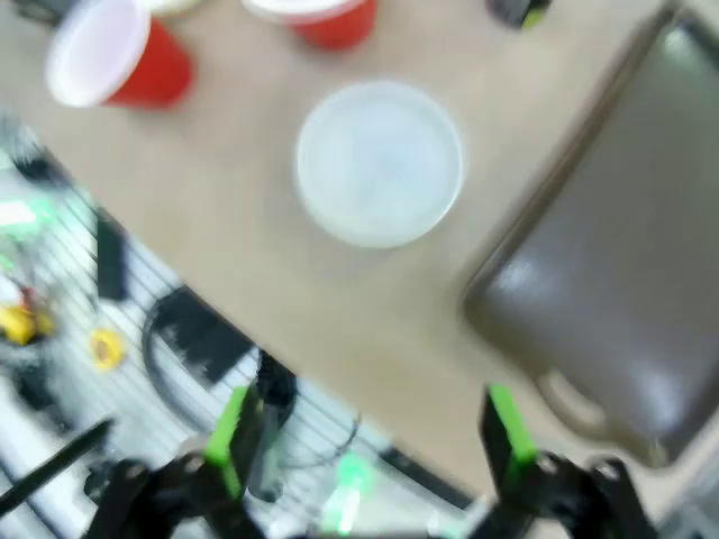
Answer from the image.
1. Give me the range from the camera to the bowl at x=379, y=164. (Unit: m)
0.307 m
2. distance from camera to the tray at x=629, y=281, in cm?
28.6 cm
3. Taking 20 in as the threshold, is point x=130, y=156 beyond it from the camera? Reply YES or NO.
NO
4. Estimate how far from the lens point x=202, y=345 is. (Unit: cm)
49.8 cm
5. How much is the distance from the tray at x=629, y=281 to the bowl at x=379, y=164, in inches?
9.0 in
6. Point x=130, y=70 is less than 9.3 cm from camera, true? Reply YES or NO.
NO
